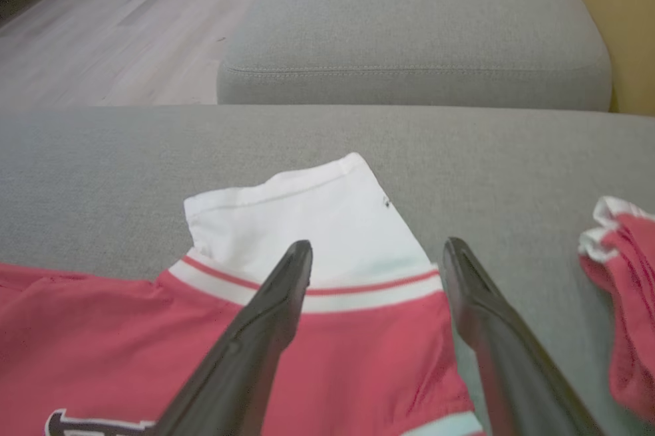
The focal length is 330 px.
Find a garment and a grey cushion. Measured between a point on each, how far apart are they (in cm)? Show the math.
Garment: pixel (77, 348), depth ≈ 17.5 cm
Grey cushion: pixel (415, 31), depth ≈ 42.2 cm
Difference across the image ≈ 38.6 cm
Depth difference = 42.2 − 17.5 = 24.7 cm
Distance = √(difference across the image² + depth difference²) = √(38.6² + 24.7²) = 45.8 cm
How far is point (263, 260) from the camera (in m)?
0.199
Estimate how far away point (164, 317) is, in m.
0.178
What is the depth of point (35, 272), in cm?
20.0
